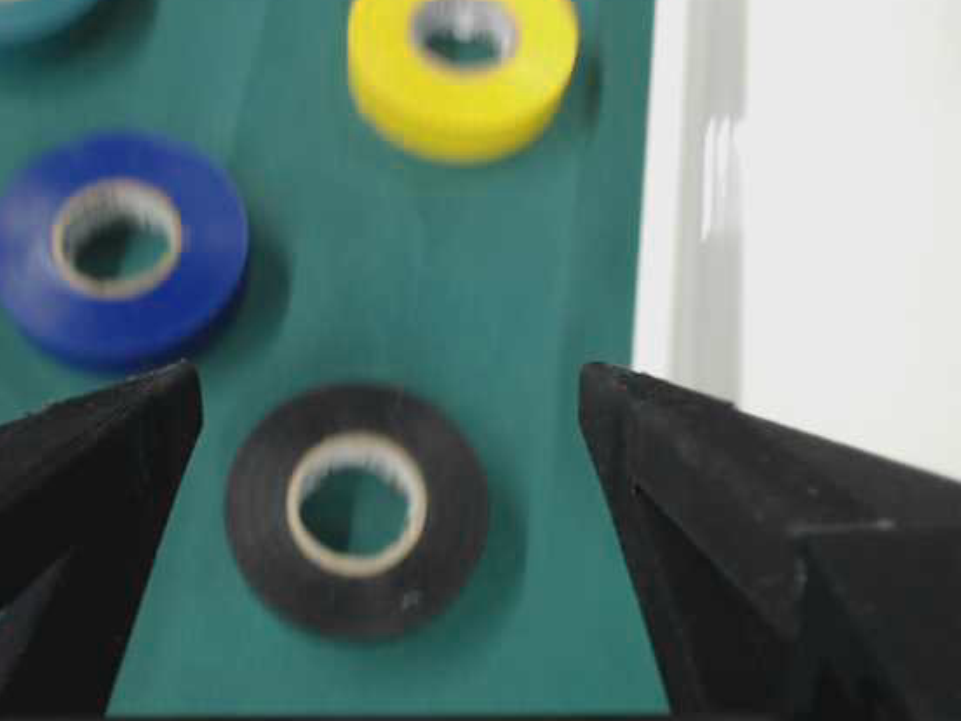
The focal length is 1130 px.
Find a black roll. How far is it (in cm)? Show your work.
Pixel: (267, 512)
Edges: (225, 512), (488, 512)
Size in the image = 488 − 225 = 263 px
True size ≈ 6.9 cm
Depth = focal length × true size / size in the image = 1130 × 6.9 / 263 = 29.6 cm
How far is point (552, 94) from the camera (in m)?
0.358
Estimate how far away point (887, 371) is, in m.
0.342
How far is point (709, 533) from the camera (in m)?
0.106
